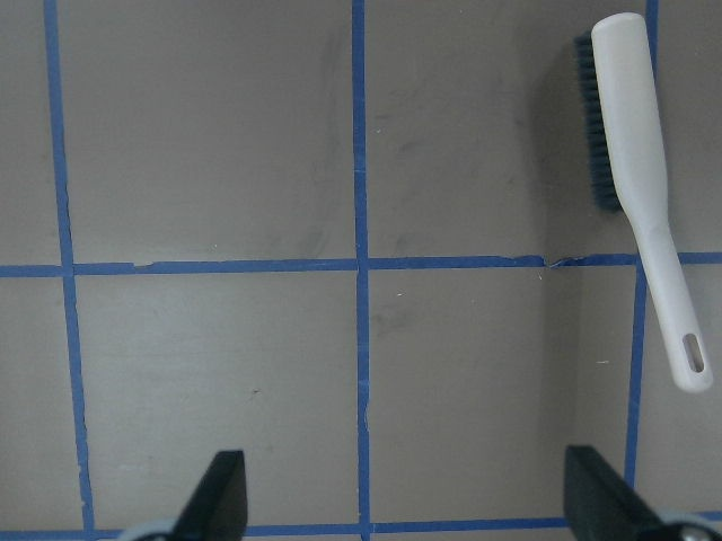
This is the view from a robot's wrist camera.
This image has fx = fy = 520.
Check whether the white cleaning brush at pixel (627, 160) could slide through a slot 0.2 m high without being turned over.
Yes

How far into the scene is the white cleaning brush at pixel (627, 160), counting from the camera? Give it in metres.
The camera is 0.380 m from the white cleaning brush at pixel (627, 160).

